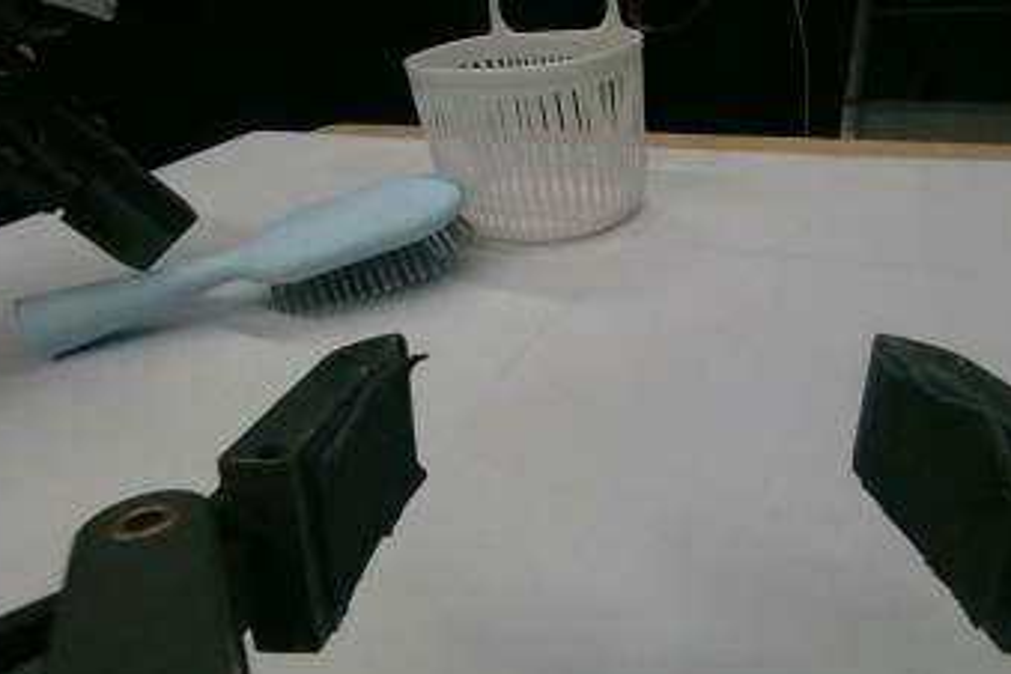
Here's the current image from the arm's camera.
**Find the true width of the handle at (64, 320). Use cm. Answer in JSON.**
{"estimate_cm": 2.4}

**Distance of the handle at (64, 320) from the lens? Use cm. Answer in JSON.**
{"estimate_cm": 31.3}

